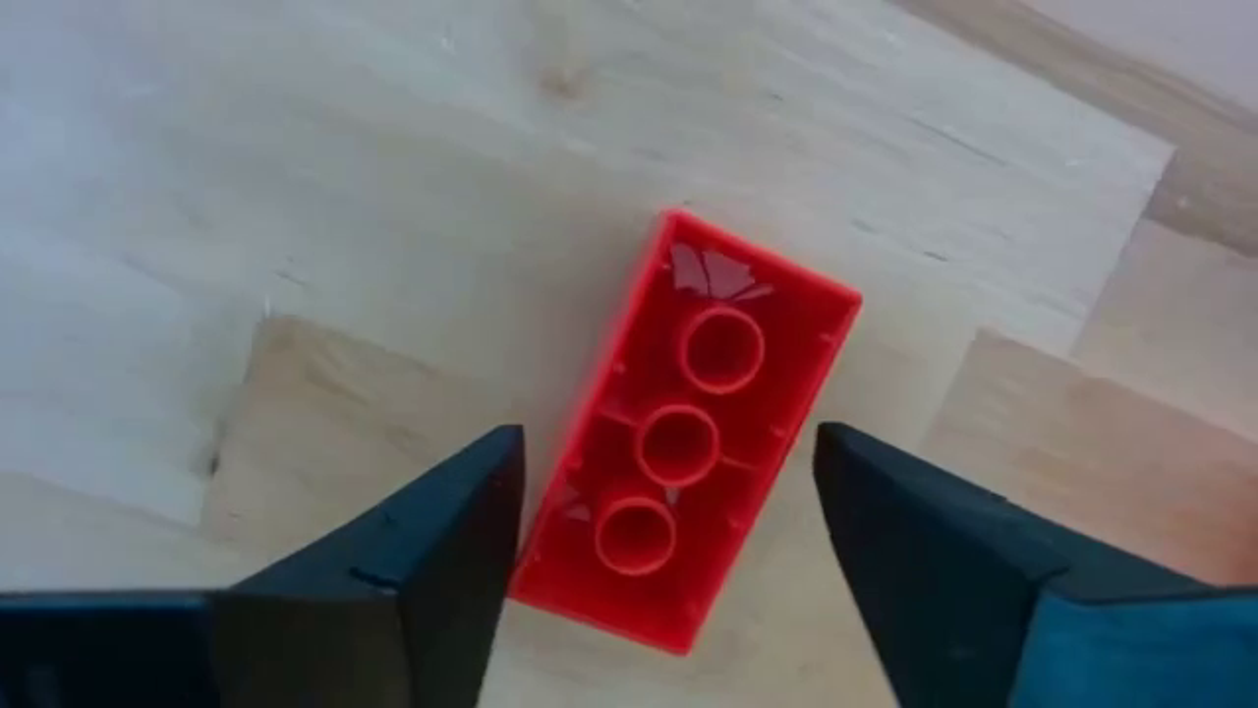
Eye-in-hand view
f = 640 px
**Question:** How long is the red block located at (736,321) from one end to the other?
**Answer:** I'd say 6.5 centimetres.

